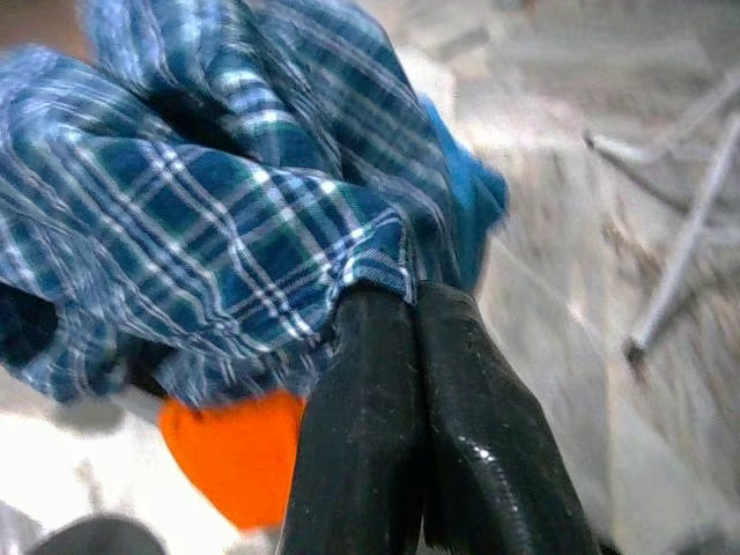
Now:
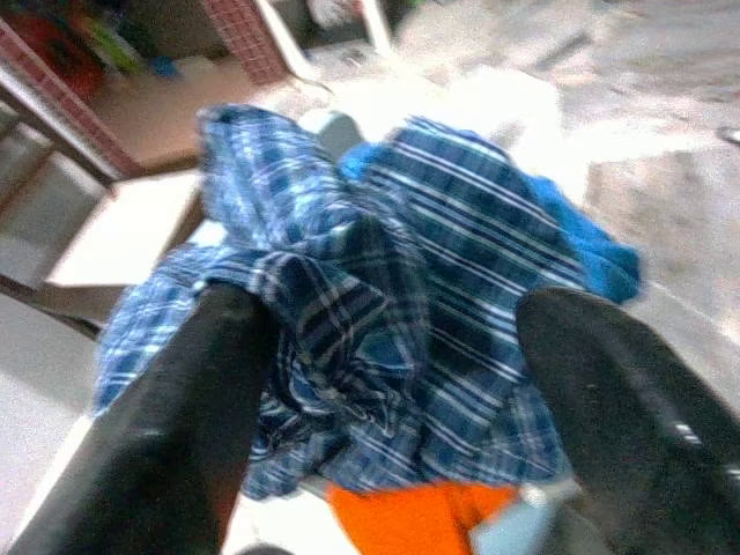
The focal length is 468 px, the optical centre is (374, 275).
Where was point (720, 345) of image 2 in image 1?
[566, 322]
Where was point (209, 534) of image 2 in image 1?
on the gripper
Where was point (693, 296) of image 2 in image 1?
[549, 278]
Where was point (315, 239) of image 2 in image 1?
moved
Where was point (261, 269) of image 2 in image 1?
moved
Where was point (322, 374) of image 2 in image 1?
on the gripper
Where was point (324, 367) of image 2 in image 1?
on the gripper
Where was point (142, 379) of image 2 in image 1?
on the gripper
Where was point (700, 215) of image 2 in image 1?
[562, 207]
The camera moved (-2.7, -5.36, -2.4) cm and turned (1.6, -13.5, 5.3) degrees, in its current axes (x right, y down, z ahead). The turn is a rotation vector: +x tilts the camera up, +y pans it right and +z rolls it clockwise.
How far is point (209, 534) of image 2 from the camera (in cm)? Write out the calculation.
Same point in image 1: it moves with the camera, so can't triangulate
Depth ≈ 6.8 cm
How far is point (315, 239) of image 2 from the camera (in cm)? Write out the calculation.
Same point in image 1: it moved, so can't triangulate
Depth ≈ 10.7 cm
